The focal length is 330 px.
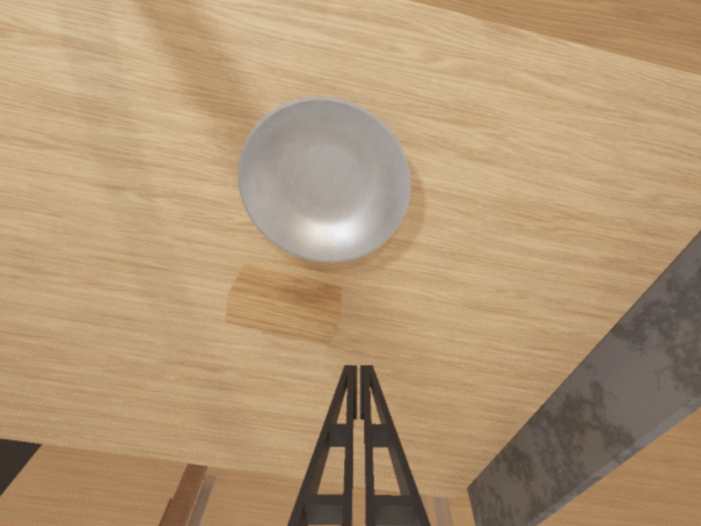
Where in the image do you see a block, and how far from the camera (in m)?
(284, 304), 0.397 m

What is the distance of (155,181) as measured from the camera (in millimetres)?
376

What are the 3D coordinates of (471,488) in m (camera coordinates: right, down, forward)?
(0.304, 0.570, 0.836)

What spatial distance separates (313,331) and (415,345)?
7.23 inches

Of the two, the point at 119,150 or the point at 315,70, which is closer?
the point at 315,70

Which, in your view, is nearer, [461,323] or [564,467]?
[461,323]

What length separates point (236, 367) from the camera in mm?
562

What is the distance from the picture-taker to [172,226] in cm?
41.0

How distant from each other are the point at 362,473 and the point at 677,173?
0.78 metres

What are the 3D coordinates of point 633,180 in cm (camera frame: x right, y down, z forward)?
(30.9, -9.1, 35.5)

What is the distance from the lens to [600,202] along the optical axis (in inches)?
14.59

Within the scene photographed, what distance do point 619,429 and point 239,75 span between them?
0.68 m

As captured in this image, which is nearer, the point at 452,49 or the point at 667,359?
the point at 452,49

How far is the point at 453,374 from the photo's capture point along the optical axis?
55.1 cm

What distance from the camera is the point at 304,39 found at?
0.29 m

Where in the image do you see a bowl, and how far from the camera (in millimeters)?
[323, 179], 363 millimeters

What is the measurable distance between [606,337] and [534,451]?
0.906 feet

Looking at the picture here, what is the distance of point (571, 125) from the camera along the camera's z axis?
1.071 feet

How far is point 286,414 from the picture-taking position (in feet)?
2.08
